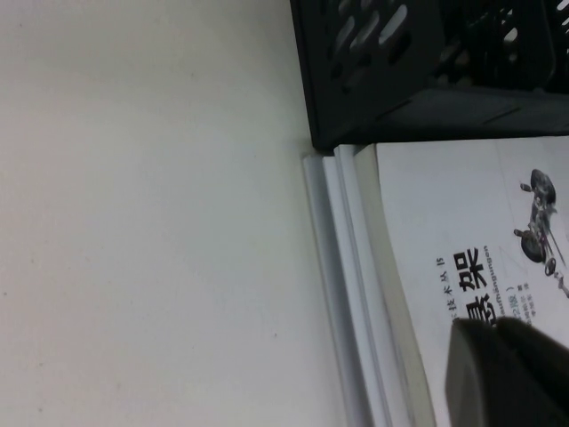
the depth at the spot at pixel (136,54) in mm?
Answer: 292 millimeters
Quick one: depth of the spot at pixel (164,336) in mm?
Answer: 264 millimeters
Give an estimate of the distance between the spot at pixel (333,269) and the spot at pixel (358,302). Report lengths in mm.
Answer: 25 millimeters
